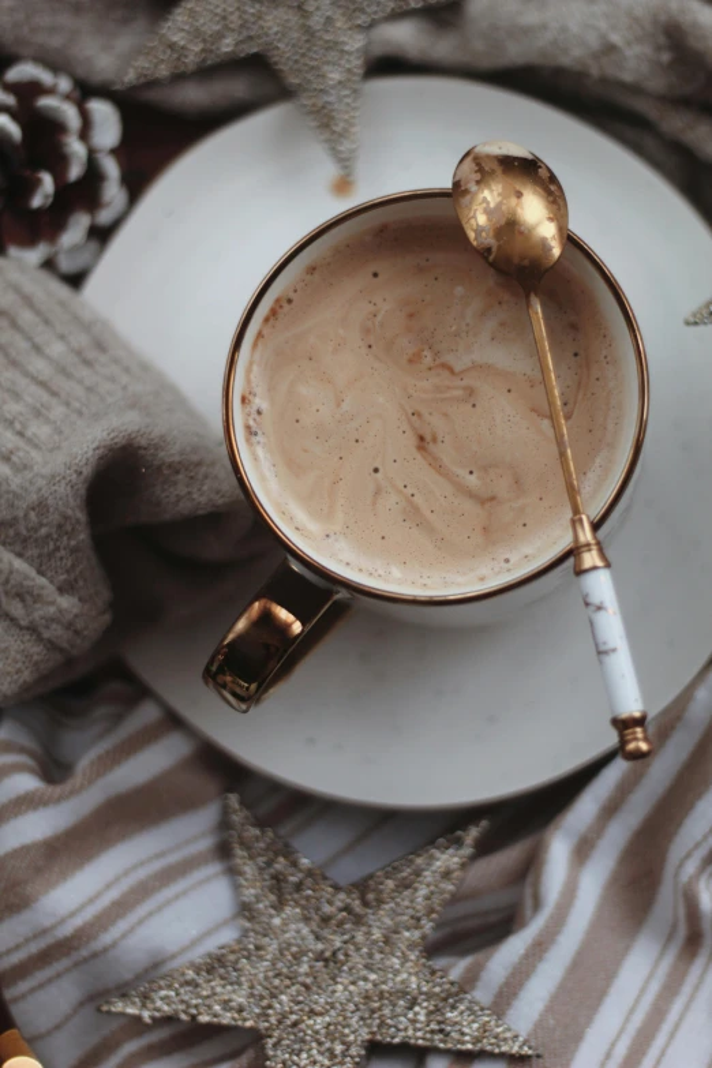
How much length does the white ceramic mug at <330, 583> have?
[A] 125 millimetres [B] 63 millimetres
A
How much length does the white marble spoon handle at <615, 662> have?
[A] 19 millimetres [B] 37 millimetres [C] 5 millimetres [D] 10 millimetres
B
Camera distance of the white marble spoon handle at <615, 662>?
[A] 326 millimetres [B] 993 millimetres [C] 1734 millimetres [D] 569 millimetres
A
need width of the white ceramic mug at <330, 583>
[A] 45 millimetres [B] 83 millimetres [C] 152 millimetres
B
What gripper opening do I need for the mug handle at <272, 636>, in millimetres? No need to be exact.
16 millimetres
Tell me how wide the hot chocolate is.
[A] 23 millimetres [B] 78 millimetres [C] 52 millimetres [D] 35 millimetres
B
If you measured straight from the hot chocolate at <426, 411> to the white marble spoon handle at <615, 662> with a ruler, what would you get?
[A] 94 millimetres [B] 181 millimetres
A
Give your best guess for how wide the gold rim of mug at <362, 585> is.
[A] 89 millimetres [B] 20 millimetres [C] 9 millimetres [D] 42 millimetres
A
